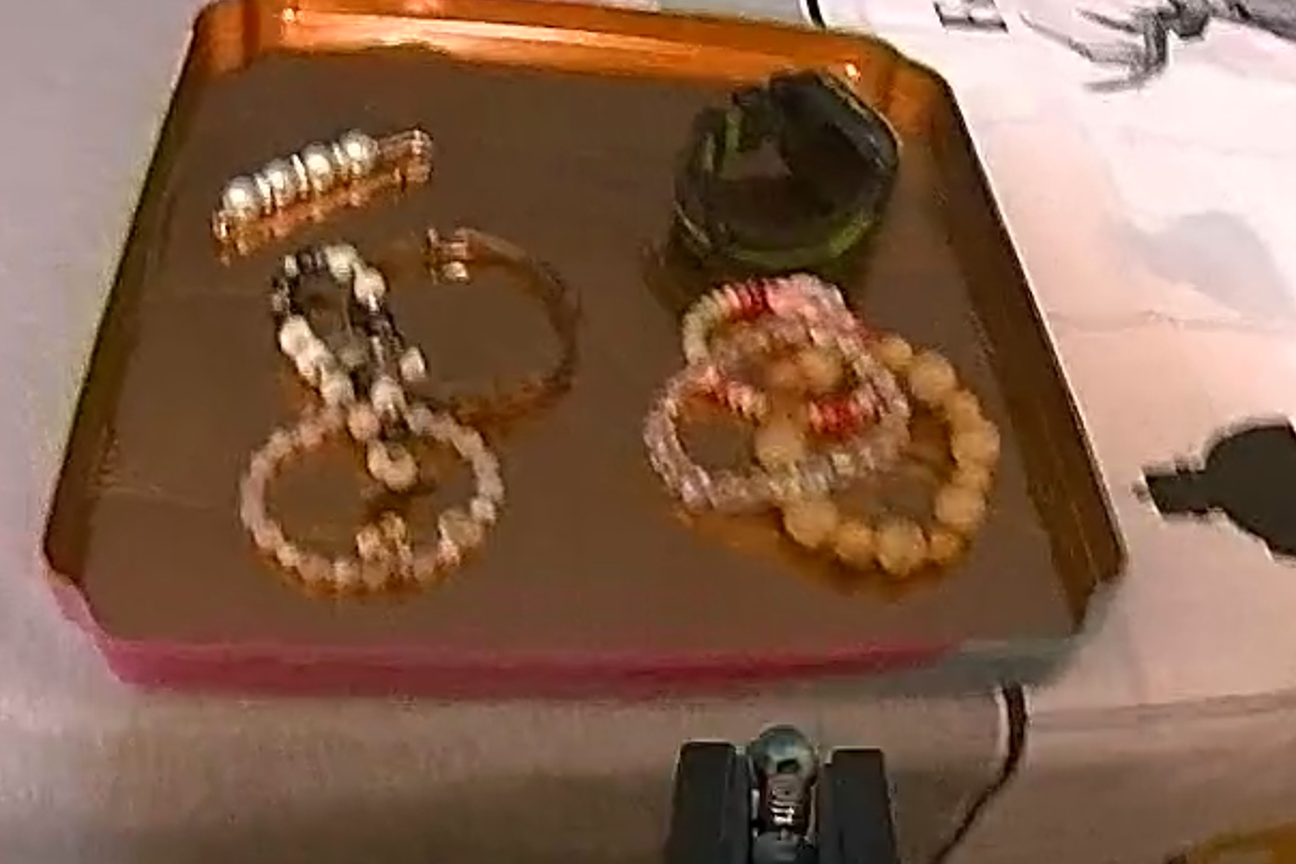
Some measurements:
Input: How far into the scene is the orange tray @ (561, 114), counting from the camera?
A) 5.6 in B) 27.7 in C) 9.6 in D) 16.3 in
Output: D) 16.3 in
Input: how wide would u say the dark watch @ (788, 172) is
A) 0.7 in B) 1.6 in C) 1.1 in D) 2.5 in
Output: D) 2.5 in
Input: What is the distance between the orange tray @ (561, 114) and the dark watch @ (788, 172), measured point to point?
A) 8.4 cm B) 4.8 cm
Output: A) 8.4 cm
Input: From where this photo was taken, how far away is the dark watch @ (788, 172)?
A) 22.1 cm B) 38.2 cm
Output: B) 38.2 cm
